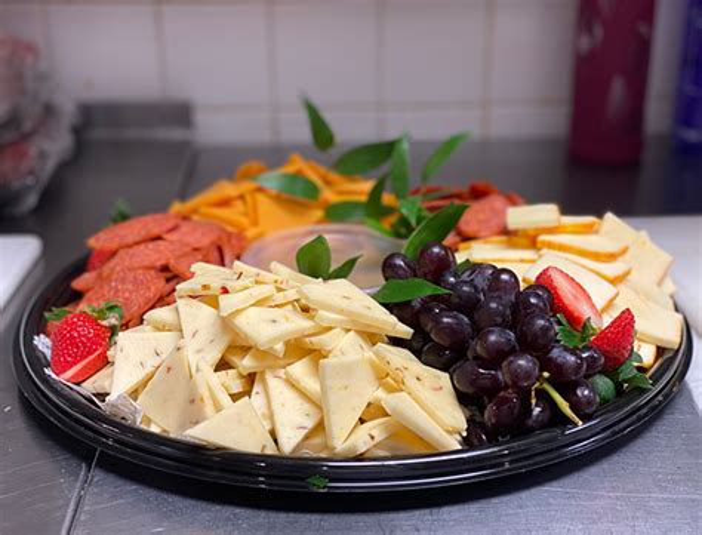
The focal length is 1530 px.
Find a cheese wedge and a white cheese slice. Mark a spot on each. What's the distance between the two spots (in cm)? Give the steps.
Cheese wedge: at (347, 303), depth ≈ 87.8 cm
White cheese slice: at (345, 394), depth ≈ 84.3 cm
Difference across the image ≈ 5.0 cm
Depth difference = 87.8 − 84.3 = 3.5 cm
Straight-line distance = √(difference across the image² + depth difference²) = √(5.0² + 3.5²) = 6.1 cm
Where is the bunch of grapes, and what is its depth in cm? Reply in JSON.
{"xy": [492, 344], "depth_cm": 84.9}
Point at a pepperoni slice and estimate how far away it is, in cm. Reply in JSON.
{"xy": [134, 231], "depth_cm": 107.4}
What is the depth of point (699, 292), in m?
1.06
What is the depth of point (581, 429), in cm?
85.2
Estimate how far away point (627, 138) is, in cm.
145.9
